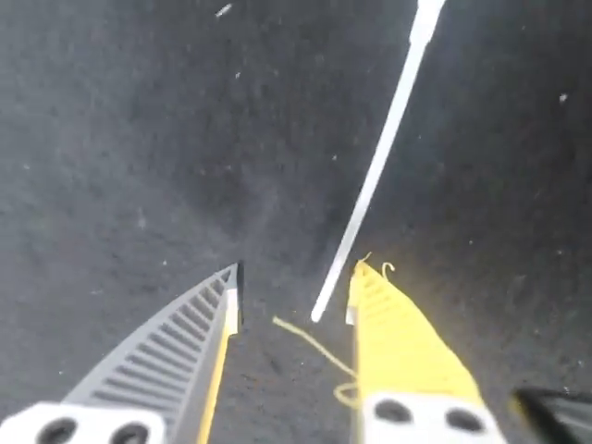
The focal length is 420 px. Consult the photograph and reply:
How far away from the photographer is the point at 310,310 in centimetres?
14.1

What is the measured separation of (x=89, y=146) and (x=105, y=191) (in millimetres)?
14

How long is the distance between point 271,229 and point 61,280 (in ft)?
0.238

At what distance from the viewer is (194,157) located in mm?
123

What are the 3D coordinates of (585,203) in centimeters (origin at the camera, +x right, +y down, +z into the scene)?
(8.9, -0.3, 12.5)

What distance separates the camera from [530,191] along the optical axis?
0.124 m

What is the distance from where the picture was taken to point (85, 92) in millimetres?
118

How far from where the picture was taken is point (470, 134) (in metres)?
0.118

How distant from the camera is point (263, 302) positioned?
14.1cm

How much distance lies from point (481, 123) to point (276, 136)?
0.057m

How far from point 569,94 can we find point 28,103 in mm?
149

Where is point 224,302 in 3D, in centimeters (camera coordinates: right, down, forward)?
(-1.6, 2.3, 11.0)

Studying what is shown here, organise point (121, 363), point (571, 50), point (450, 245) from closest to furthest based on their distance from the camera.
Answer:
point (121, 363), point (571, 50), point (450, 245)

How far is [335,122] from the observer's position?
11.8 cm

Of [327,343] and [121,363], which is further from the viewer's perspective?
[327,343]

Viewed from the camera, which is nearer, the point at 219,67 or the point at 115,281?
the point at 219,67

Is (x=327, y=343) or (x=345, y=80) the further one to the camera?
(x=327, y=343)

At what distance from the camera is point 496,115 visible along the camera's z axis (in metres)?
0.116

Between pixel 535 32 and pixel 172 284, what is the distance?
0.127 m

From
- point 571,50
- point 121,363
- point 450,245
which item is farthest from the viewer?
point 450,245

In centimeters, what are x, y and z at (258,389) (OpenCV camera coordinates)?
(-1.0, 6.4, 15.4)

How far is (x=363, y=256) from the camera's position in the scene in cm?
13.3

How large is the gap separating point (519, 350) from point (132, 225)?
0.446 feet
